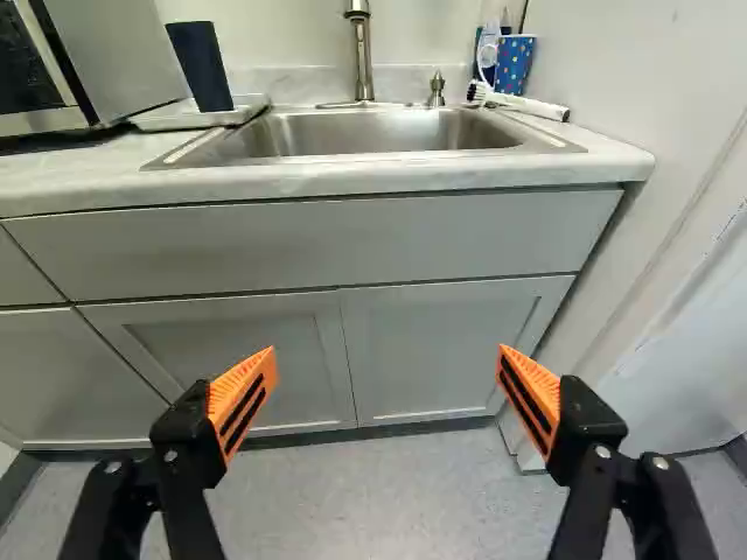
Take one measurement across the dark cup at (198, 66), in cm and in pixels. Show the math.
Real size ≈ 7.4 cm
Endpoints: (184, 70), (221, 61)
Size in the image = √((221 − 184)² + (70 − 61)²) = 38 px
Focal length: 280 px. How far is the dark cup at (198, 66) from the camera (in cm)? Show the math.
Depth = focal length × real size ÷ size in the image = 280 × 7.4 ÷ 38 = 54.5 cm
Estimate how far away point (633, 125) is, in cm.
44.7
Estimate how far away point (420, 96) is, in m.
0.81
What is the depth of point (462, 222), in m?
0.43
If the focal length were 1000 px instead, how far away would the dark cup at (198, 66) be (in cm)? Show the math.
Depth = focal length × real size ÷ size in the image = 1000 × 7.4 ÷ 38 = 194.7 cm
